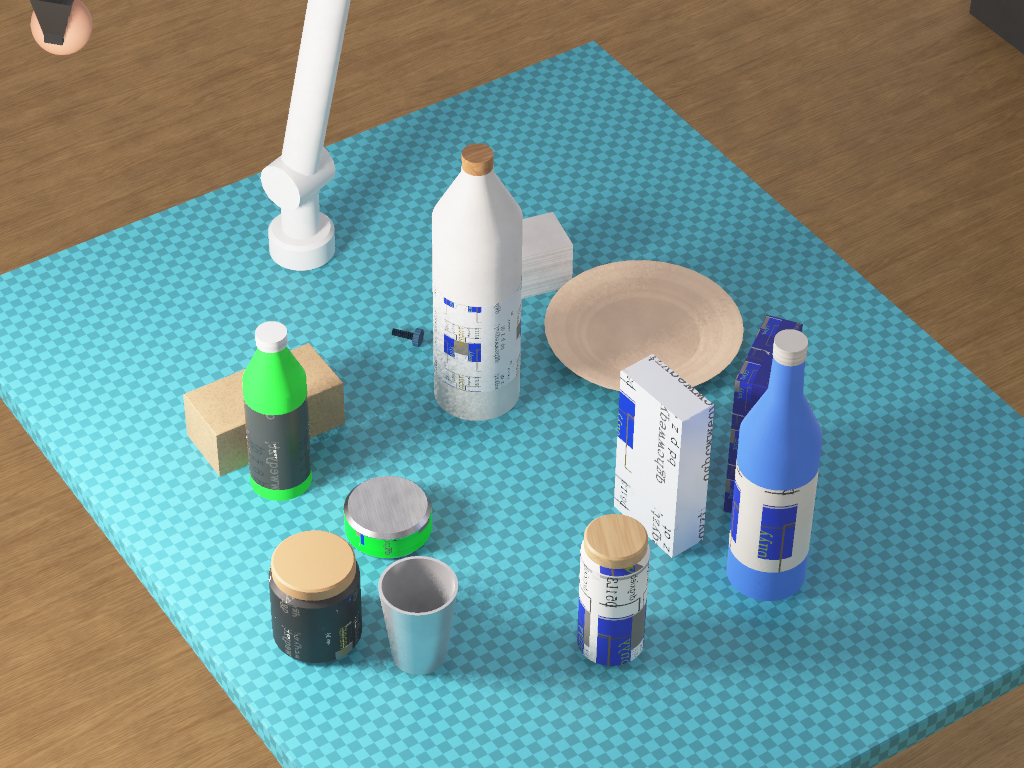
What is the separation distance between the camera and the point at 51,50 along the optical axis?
300.2cm

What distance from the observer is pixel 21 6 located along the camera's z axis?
4.401m

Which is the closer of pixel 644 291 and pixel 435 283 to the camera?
pixel 435 283

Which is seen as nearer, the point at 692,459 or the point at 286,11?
the point at 692,459

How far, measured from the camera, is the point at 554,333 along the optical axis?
2861 mm

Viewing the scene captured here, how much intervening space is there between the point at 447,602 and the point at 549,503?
25.5cm

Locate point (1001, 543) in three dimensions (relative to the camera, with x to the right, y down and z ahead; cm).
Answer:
(47.5, 15.5, 267.2)

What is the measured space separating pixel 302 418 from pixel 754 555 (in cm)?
45.3

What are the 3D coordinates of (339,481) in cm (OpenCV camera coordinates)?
(-17.1, 9.7, 272.4)

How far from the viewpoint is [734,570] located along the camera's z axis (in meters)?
2.613

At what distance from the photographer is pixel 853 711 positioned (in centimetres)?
251.7

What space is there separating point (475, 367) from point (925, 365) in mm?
480

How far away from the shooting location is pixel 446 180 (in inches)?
120.73

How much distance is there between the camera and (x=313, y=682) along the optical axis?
8.318ft

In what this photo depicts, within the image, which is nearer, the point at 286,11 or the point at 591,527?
the point at 591,527

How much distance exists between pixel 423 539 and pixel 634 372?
0.878 ft

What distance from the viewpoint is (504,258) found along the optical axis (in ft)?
8.697
